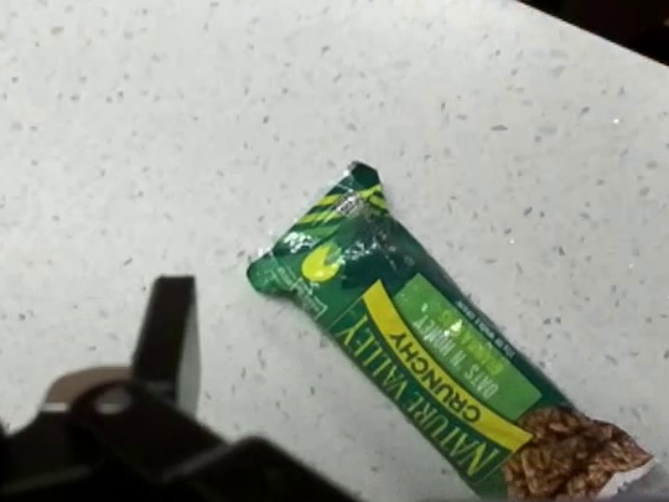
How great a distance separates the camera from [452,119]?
301mm

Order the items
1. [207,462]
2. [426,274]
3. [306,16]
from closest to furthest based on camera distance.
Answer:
[207,462] → [426,274] → [306,16]

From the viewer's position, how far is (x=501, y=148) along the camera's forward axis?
301mm

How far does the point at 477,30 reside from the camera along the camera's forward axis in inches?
11.77

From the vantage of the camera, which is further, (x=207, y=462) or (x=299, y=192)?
(x=299, y=192)

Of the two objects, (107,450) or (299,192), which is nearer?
(107,450)

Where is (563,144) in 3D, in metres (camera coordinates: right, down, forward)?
(0.074, -0.035, 0.299)

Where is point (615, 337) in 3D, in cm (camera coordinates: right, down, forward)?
(9.0, 2.8, 30.2)

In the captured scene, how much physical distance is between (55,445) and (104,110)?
21.5 cm

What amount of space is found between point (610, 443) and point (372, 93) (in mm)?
133

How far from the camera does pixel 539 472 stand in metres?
0.282

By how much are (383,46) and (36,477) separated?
0.735ft

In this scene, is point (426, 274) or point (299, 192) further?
point (299, 192)

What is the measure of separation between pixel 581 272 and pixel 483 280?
1.23 inches

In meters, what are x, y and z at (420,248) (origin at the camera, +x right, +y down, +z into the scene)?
(0.027, -0.001, 0.292)

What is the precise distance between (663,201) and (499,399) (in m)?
0.084

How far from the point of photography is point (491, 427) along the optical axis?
0.281 meters

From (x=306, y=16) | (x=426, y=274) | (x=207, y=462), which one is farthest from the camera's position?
(x=306, y=16)

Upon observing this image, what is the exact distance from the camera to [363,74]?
0.302 metres

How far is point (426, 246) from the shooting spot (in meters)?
0.304

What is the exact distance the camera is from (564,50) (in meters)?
0.298

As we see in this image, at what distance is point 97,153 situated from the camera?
31.0cm

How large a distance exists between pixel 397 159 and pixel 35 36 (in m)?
0.134
